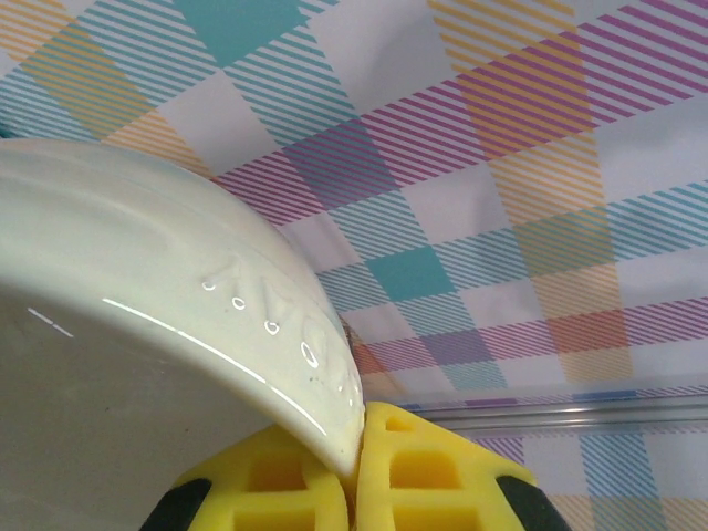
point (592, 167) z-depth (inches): 15.1
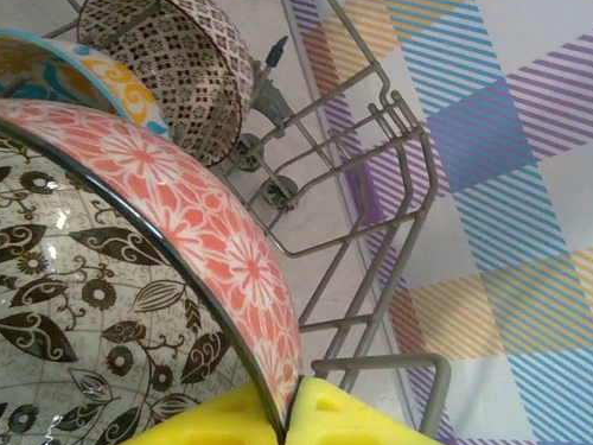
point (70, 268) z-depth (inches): 5.5
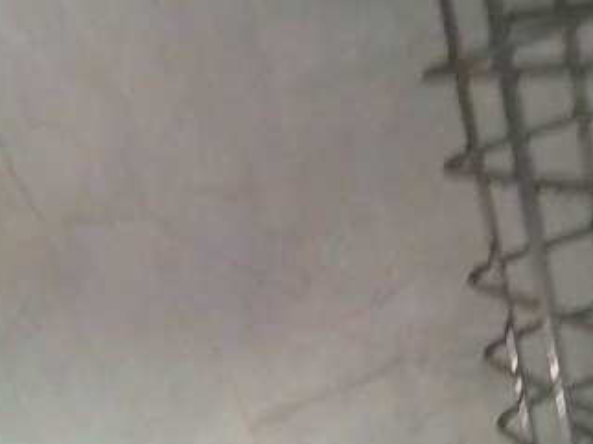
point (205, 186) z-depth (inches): 9.4
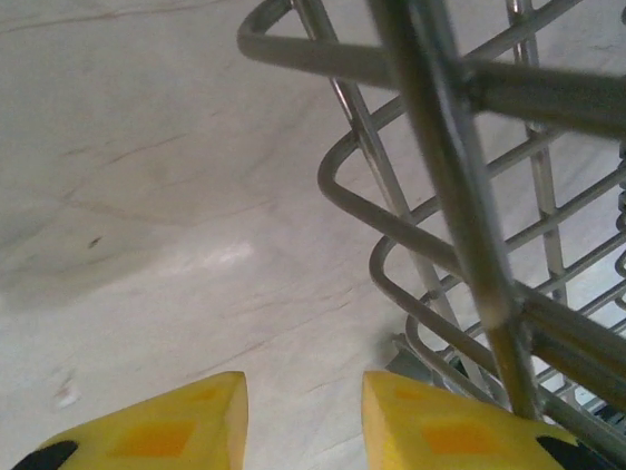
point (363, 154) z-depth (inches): 5.3
